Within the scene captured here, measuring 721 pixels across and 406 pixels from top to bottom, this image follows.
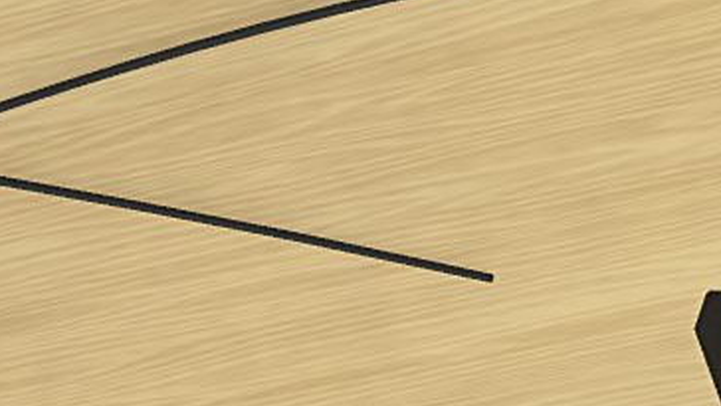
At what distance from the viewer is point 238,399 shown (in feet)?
1.327

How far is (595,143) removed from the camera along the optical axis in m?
0.333

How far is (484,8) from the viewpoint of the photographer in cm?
30.0

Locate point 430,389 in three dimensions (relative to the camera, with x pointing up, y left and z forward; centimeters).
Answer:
(-7.3, -2.8, 40.5)

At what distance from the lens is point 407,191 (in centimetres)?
34.2

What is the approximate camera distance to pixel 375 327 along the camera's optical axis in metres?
0.382

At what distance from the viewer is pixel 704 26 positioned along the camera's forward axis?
0.307 metres

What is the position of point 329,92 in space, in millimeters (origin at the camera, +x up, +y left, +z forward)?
(35, 10, 317)

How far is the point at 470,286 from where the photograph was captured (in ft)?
1.216

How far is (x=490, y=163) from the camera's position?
13.24 inches

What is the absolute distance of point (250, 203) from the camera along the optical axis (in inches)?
13.52

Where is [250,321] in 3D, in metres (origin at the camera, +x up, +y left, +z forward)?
(-0.044, 0.041, 0.378)
